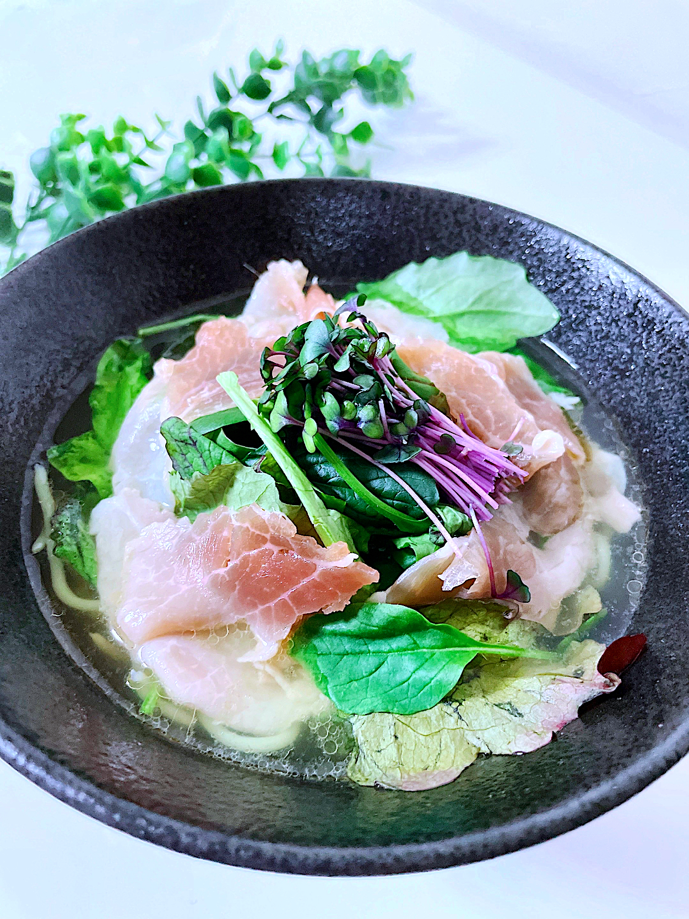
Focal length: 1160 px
The depth of the baby leaf green at pixel column 470, row 299 is 370 mm.
The range from the camera to the purple-stemmed sprout is 298 mm.
The segment joining the surface at column 624, row 369 and the baby leaf green at pixel column 470, row 299 has a length of 53 mm.
Of the two, the surface at column 558, row 372 and the pink cured meat at pixel column 232, row 576, the farther is the surface at column 558, row 372.
The range from the camera to the green spinach leaf at pixel column 388, row 658 is 280 mm.
